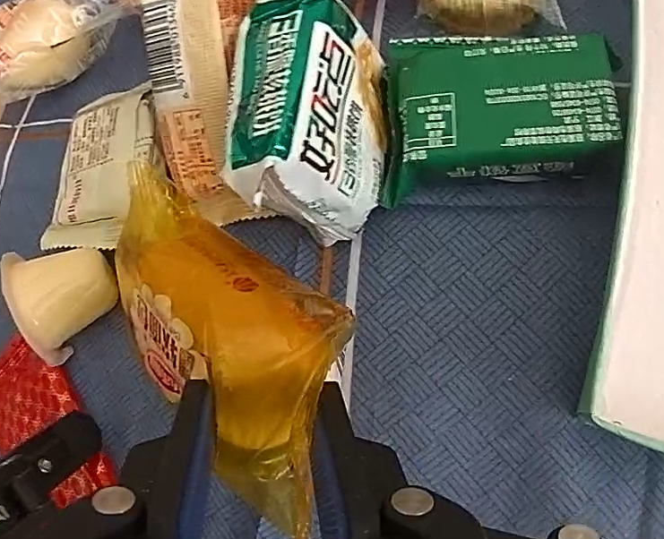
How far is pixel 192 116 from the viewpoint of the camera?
6.45 inches

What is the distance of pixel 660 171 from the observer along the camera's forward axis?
14.9 cm

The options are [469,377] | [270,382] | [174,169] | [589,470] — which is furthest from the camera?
[174,169]

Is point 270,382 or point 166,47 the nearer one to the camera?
point 270,382

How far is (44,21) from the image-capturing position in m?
0.210

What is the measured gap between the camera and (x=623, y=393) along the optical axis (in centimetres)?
13.8

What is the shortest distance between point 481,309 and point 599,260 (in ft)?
0.129

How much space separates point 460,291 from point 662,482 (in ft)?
0.280

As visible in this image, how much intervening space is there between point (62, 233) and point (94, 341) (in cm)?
4.5

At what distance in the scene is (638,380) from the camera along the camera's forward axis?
0.138 meters

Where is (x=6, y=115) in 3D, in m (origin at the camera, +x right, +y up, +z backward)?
(-0.185, 0.089, -0.268)

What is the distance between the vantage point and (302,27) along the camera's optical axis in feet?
0.457

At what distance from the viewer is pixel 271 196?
13.8 centimetres

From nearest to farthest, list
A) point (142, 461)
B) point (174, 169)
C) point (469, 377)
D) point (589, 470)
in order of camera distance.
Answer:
point (142, 461) < point (589, 470) < point (469, 377) < point (174, 169)

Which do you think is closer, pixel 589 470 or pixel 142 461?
pixel 142 461

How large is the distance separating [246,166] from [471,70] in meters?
0.075

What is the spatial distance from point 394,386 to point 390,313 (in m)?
0.022

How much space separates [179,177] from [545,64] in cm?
12.3

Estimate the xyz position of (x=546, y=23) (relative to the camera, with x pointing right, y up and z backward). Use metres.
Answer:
(0.078, 0.085, -0.171)

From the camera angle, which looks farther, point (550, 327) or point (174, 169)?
point (174, 169)

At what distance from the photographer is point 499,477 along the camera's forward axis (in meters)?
0.144

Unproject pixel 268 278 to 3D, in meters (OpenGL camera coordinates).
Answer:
(-0.015, -0.002, -0.131)

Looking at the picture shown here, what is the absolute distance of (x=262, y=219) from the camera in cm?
19.3
